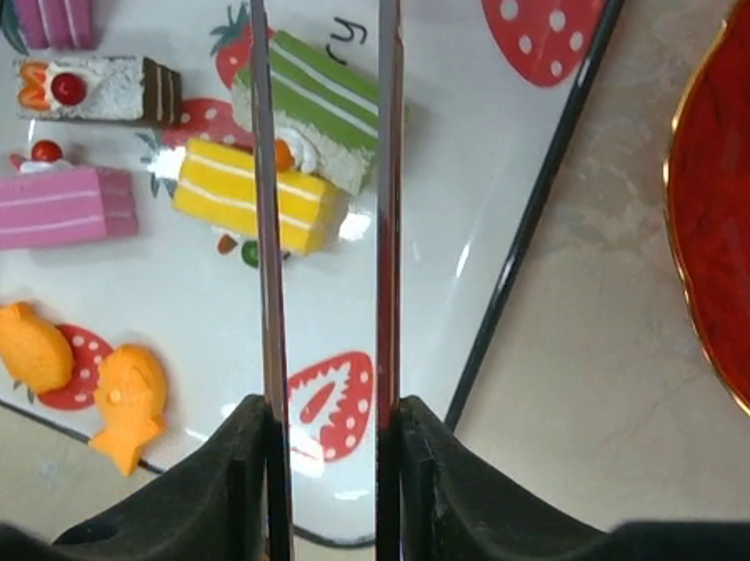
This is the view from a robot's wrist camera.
Prompt: To get to the tray at (x=500, y=65) in this view, which way must the green cake at (x=322, y=99) slide, left or right?
A: left
B: right
Response: B

Prompt: Would going 8.7 centimetres forward leave the gripper's fingertips short of the yellow cake at (x=215, y=188)?
A: Yes
B: No
Response: A

Prompt: From the camera's view, does the yellow cake at (x=215, y=188) sit to the right or to the left of the tray at (x=500, y=65)?
A: left
B: right
Response: A

Prompt: Does forward motion of 10 centimetres put the gripper's fingertips on the near side of the point level with the tray at (x=500, y=65)?
A: Yes
B: No
Response: A

